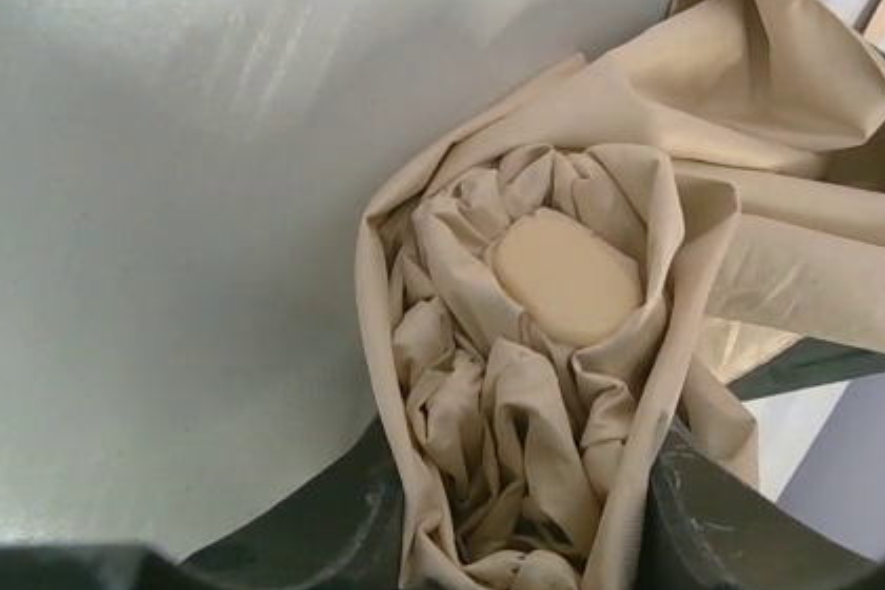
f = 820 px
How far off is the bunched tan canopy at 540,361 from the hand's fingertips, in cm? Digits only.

3.6

